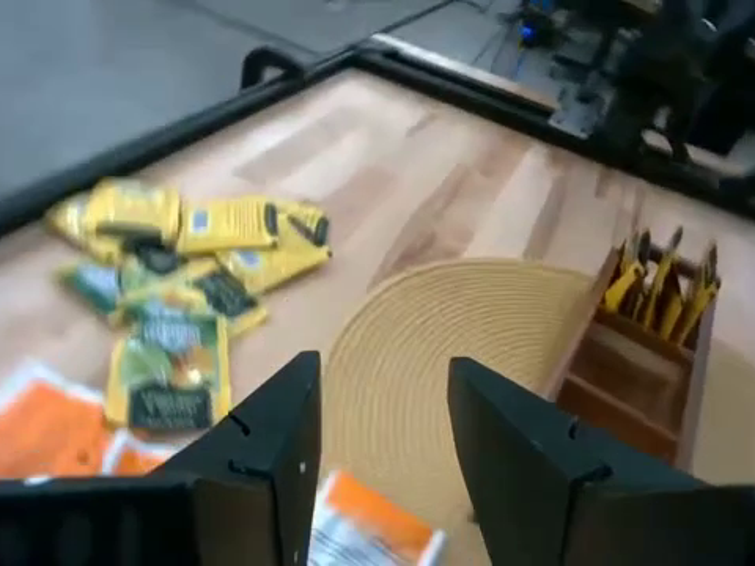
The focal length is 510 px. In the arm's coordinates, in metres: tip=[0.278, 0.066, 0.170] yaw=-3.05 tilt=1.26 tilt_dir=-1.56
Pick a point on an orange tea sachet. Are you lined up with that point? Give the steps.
Orange tea sachet: at (365, 519)
Going straight down, the gripper lands: below the picture
Offset right in the picture: about 0.034 m
Offset up in the picture: about 0.049 m
Picture right, in the arm's axes = (cos(yaw), sin(yaw)) = (cos(-3.05), sin(-3.05)) = (-0.996, -0.091)
Picture up, in the arm's axes = (-sin(yaw), cos(yaw)) = (0.091, -0.996)
Move = offset right * picture right + offset up * picture up = 0.034 * (-0.996, -0.091) + 0.049 * (0.091, -0.996) = (-0.029, -0.052) m
Target = tip + move = (0.278, 0.066) + (-0.029, -0.052) = (0.249, 0.014) m
Length of the move = sqrt((-0.029)^2 + (-0.052)^2) = 0.060 m
Lined up (within 0.02 m)? 0.060 >= 0.02, so no
